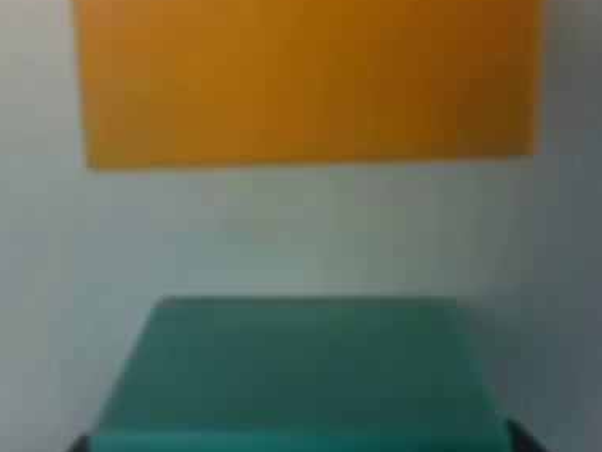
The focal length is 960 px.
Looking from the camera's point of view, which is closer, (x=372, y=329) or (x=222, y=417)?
(x=222, y=417)

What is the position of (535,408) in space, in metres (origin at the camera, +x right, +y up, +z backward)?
(0.032, -0.025, -0.134)

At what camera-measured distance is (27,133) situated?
121 millimetres

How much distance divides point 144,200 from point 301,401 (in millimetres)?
36

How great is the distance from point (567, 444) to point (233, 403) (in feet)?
0.18

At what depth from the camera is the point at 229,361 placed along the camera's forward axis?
0.371ft

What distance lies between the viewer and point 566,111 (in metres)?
0.12

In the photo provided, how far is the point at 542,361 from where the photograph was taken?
0.433 feet

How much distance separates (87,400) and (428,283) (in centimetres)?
4.9

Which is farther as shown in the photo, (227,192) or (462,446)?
(227,192)

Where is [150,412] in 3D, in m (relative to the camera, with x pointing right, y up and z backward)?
(-0.016, -0.020, -0.102)

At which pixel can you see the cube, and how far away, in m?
(294,440), 0.098 m

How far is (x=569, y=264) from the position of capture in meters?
0.13

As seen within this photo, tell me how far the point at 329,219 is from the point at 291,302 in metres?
0.01

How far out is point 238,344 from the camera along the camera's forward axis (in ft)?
0.39

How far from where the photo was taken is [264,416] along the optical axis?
10.1 cm

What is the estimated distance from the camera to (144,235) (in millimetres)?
124
